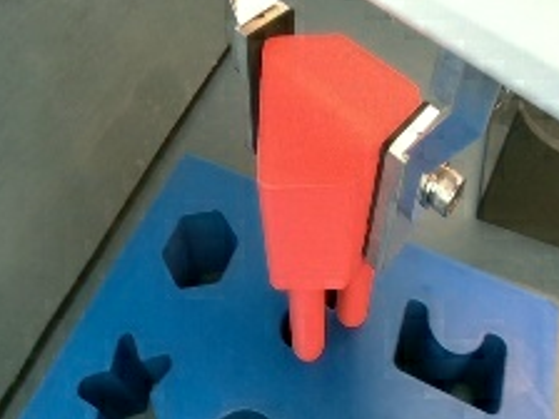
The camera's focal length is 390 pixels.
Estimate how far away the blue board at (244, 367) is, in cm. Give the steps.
Real size ≈ 24.1 cm
Opposite edges: (53, 367), (552, 367)
Size in pixels = 552 - 53 = 499 px
Distance from the camera = focal length × real size / size in pixels = 390 × 24.1 / 499 = 18.8 cm
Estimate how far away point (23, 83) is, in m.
0.247
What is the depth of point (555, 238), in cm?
26.5
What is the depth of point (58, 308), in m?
0.259
